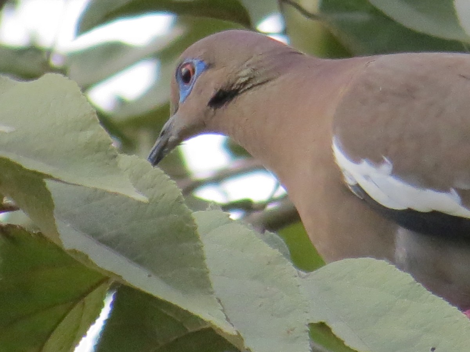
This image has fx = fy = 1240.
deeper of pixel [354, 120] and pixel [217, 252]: pixel [354, 120]
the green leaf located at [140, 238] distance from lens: 0.454 meters
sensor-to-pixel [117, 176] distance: 0.427 meters
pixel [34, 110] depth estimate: 0.437 meters
